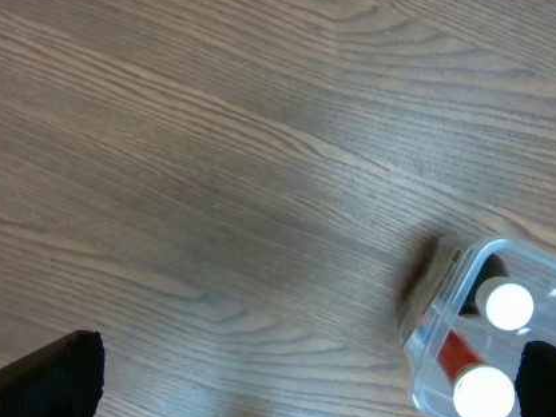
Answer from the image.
Q1. How far back from the lens is the surface at <50, 100>, in cm?
A1. About 38.0 centimeters

Q2. How far back from the lens is the surface at <159, 14>, in cm?
A2. About 36.8 centimeters

Q3. How far back from the lens is the surface at <487, 297>, in cm?
A3. About 26.0 centimeters

